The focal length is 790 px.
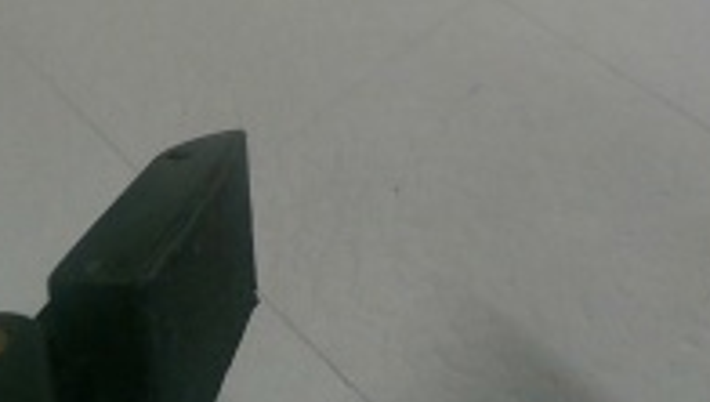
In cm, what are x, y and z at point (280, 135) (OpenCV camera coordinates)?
(-1.5, -1.4, 16.9)

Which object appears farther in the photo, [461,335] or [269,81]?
[269,81]

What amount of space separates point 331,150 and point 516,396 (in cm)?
6.3

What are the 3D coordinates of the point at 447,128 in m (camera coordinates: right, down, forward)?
(0.020, -0.016, 0.168)

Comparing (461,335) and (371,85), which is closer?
(461,335)

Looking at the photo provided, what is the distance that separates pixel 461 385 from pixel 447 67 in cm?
7.4

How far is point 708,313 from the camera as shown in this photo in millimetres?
142

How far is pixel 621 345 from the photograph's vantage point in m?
0.139

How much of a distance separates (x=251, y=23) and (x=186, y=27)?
15 millimetres

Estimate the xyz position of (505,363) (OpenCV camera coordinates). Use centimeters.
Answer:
(2.7, 2.8, 13.9)

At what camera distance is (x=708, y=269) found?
14.6cm

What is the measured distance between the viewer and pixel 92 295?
0.227 ft

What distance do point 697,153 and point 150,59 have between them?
123mm

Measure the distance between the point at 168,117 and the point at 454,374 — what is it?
0.271 ft

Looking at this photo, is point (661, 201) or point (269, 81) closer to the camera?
point (661, 201)

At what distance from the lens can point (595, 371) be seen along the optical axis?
13.7 centimetres

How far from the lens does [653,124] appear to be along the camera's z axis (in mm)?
165

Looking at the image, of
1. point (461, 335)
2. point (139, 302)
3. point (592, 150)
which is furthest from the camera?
point (592, 150)

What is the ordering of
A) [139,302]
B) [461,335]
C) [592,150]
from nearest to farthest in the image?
[139,302], [461,335], [592,150]

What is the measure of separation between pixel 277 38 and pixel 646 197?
9.1 cm

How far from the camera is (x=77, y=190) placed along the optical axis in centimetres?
16.4

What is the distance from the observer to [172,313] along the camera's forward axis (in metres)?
0.075

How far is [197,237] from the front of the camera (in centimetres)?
8.1
